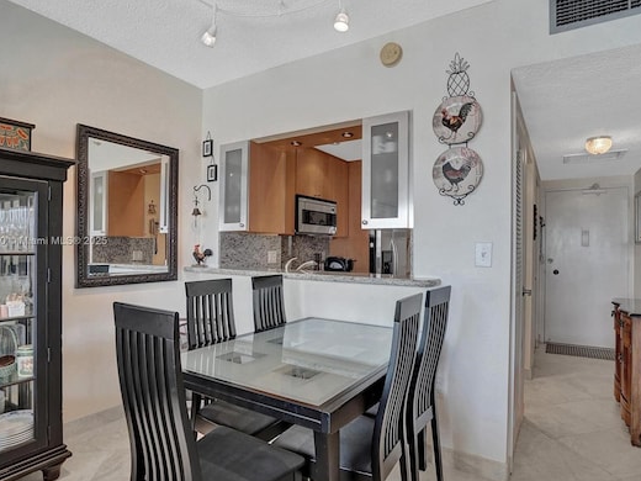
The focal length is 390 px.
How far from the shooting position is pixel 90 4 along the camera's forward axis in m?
2.41

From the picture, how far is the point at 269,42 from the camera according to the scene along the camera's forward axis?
9.06 feet

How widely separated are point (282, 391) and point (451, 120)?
5.83 feet

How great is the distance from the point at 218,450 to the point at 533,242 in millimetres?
3200

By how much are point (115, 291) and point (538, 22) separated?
322 cm

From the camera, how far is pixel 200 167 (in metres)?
3.61

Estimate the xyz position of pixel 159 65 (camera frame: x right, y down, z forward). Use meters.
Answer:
(-1.26, -1.38, 3.17)

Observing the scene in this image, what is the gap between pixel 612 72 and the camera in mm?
2038

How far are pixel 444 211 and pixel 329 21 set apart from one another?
4.58 ft

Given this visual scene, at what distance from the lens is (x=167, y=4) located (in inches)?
92.4

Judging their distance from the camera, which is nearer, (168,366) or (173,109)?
(168,366)

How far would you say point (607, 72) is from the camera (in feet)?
6.69

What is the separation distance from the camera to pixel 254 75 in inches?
129

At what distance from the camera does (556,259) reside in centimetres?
494

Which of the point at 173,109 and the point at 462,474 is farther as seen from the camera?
the point at 173,109

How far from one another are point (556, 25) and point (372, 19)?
3.39 ft

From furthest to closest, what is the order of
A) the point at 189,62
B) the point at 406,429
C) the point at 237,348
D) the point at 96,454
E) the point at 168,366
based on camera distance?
the point at 189,62
the point at 96,454
the point at 237,348
the point at 406,429
the point at 168,366

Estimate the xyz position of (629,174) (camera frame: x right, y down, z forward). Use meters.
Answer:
(3.78, -0.81, 4.54)

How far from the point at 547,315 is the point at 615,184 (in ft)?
6.03

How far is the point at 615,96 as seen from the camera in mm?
2324

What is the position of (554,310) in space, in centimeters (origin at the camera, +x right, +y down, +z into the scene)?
(308, 92, 494)

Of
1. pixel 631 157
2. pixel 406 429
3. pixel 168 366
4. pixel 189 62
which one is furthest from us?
pixel 631 157

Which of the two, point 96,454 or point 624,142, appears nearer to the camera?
point 96,454
